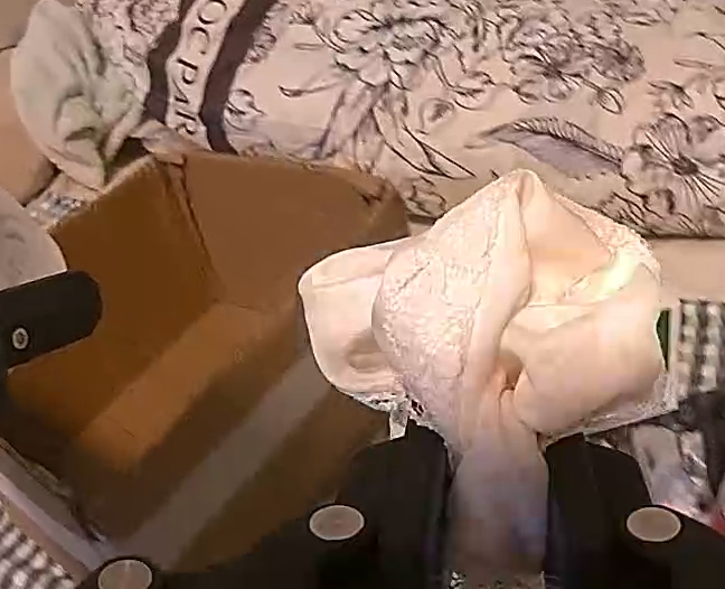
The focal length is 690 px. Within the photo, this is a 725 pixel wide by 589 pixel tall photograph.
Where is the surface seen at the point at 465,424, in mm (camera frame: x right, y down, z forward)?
(15, 20, 102)

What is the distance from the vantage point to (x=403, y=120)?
0.617 m

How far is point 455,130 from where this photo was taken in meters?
0.596

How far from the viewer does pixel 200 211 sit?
558 millimetres

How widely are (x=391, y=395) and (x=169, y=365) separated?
1.543 ft

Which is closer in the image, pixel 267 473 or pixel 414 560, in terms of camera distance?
pixel 414 560

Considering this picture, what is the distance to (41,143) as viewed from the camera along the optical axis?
2.794 feet

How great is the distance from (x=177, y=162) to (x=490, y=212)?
46.2 cm

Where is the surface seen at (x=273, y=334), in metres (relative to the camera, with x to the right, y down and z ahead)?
(-0.044, 0.020, 0.339)

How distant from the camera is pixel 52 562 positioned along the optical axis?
418mm

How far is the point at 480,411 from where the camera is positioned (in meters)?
0.102

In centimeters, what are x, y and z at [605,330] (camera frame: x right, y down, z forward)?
(3.6, 0.6, 9.8)

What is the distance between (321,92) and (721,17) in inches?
15.90

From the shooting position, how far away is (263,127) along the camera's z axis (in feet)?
2.200

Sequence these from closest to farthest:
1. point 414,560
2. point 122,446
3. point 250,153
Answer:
point 414,560, point 122,446, point 250,153

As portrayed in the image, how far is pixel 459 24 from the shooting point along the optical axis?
0.616 metres

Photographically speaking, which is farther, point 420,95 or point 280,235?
point 420,95

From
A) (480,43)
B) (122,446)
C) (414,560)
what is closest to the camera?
(414,560)

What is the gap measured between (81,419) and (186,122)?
35.8cm

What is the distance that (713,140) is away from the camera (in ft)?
1.689

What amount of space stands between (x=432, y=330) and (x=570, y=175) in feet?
1.638

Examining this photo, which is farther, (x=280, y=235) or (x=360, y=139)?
(x=360, y=139)
